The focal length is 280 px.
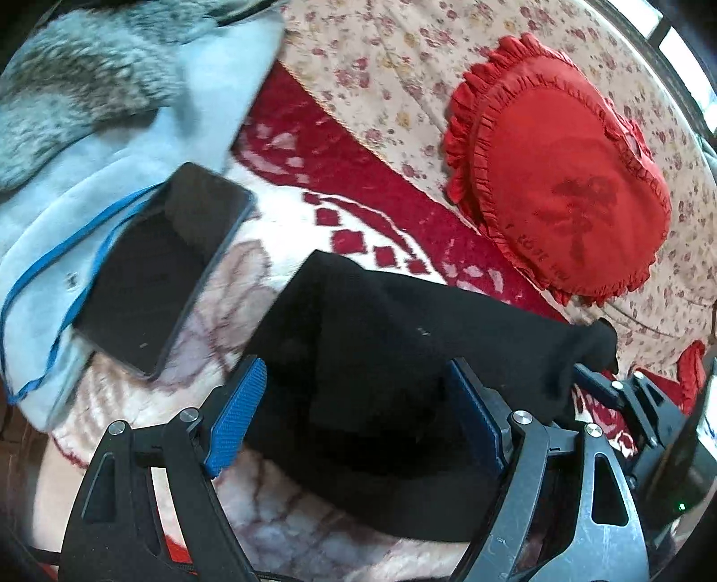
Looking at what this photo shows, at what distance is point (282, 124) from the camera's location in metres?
0.25

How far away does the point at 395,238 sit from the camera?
0.24m

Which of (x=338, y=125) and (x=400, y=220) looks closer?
(x=400, y=220)

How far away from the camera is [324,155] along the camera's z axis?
26.9cm

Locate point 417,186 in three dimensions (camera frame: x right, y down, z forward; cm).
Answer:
(9.2, -15.8, 37.8)

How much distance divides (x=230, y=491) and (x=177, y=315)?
0.358 feet

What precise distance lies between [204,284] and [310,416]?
0.11 m

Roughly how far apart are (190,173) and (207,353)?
0.14 m

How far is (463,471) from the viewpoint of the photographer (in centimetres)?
12.7

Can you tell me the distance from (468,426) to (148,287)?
0.19 metres

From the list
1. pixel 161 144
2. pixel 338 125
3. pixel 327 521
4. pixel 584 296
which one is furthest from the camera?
pixel 584 296

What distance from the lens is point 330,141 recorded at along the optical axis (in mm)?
275

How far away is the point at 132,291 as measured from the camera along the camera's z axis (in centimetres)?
13.3

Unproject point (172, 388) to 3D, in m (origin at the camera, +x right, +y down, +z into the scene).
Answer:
(-0.106, 0.056, 0.128)

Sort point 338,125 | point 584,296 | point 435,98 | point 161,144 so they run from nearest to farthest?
point 161,144 → point 338,125 → point 435,98 → point 584,296

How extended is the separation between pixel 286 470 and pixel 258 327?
3.30 inches

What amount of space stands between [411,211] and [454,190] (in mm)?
147

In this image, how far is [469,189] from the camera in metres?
0.34

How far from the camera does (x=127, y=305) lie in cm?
12.8

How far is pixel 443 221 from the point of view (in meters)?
0.28

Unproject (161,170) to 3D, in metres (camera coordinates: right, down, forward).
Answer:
(-0.153, -0.096, 0.161)

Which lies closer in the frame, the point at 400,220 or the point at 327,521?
the point at 327,521

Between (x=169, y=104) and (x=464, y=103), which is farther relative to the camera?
(x=464, y=103)
